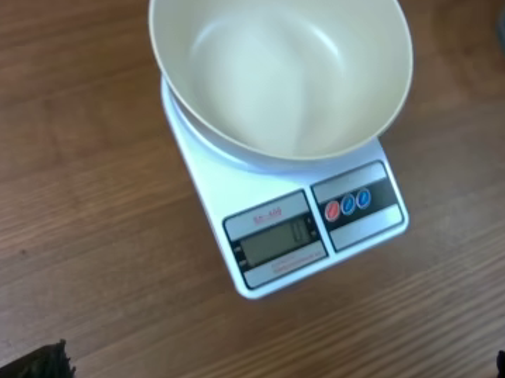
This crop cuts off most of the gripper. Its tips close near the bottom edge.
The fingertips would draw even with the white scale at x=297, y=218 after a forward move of 236 millimeters.
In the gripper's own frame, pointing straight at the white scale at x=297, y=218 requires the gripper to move down.
